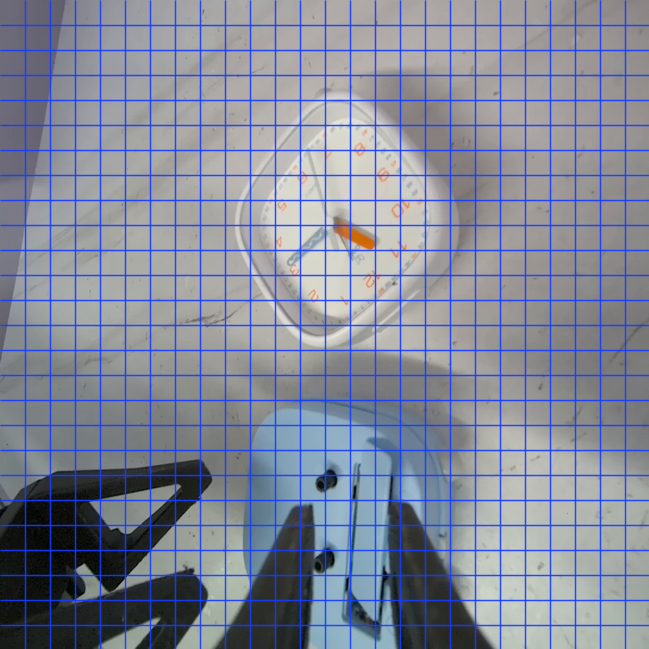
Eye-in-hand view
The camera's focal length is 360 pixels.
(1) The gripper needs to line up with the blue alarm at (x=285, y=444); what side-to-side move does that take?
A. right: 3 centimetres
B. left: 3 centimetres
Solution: B
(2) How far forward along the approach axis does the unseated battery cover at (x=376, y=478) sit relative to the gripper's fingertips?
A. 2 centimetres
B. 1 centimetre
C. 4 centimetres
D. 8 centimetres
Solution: C
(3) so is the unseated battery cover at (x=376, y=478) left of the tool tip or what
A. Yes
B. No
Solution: B
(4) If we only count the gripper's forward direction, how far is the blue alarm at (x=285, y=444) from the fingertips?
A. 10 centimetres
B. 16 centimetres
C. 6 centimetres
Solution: C
